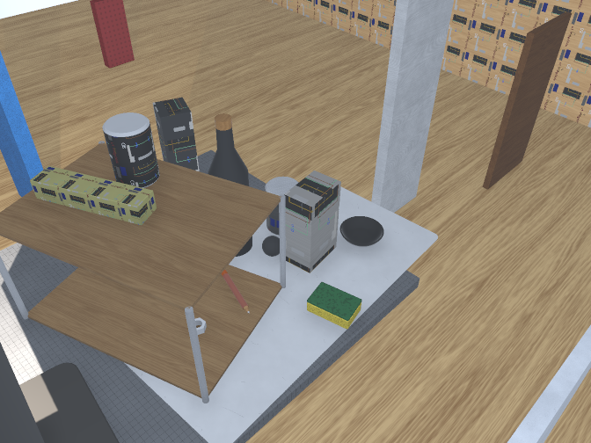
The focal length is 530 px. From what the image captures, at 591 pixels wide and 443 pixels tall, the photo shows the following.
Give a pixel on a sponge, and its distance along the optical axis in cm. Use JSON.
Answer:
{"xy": [334, 305], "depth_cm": 95.1}

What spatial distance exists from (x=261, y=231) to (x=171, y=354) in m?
0.35

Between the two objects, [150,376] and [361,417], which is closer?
[150,376]

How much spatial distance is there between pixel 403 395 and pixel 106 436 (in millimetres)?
1236

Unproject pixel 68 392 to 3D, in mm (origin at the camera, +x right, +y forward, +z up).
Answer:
(-360, 837, -271)

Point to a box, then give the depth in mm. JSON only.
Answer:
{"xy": [311, 220], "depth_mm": 964}

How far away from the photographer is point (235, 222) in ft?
2.73

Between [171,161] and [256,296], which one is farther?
[171,161]

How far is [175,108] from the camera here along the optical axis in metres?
1.16

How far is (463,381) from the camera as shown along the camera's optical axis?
1.84 meters

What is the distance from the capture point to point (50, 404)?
0.82 meters

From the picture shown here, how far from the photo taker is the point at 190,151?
1209 mm

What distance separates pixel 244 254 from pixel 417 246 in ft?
1.19

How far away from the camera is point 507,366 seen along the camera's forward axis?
1.89 meters

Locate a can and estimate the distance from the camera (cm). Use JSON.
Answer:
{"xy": [131, 149], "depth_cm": 84.4}

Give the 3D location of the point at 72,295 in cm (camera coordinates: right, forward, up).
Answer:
(-42.0, 99.7, -14.0)

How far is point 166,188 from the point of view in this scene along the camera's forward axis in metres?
0.90

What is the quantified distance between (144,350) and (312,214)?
37.6 cm

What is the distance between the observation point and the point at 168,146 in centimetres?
117.8

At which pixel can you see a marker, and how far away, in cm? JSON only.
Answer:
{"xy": [235, 291], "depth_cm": 99.3}

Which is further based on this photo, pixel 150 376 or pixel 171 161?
pixel 171 161
